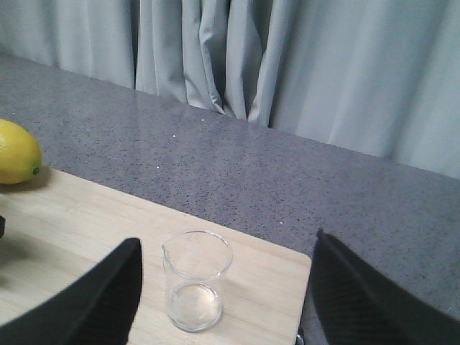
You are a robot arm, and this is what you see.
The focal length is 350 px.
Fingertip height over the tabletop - 6.9 in.
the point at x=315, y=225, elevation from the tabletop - 0.0 in.
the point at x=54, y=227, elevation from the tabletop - 0.7 in.
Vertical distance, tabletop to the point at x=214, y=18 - 6.7 in.
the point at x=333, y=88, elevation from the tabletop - 3.6 in.
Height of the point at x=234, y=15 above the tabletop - 7.1 in.
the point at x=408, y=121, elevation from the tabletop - 2.6 in.
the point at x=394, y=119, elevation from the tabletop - 2.7 in.
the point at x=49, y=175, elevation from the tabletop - 0.8 in.
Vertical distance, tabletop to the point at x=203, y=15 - 6.7 in.
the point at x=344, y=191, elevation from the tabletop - 0.0 in.
